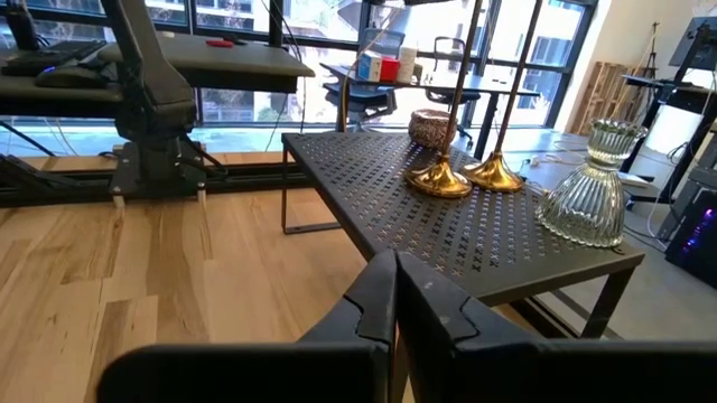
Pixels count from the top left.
distance camera point (313, 26)
[feet] Format: JSON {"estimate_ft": 11.0}
distance camera point (657, 69)
[feet] Format: JSON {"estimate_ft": 15.3}
distance camera point (193, 40)
[feet] Format: JSON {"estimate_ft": 3.6}
distance camera point (223, 221)
[feet] Format: JSON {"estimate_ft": 1.6}
distance camera point (607, 39)
[feet] Format: JSON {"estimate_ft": 14.3}
distance camera point (424, 80)
[feet] Format: JSON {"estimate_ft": 8.2}
How much distance separates the camera from point (406, 36), in feet? Format: JSON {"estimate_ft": 11.2}
Please determine how far apart point (193, 40) and point (657, 69) are. [feet] Format: JSON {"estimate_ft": 18.7}
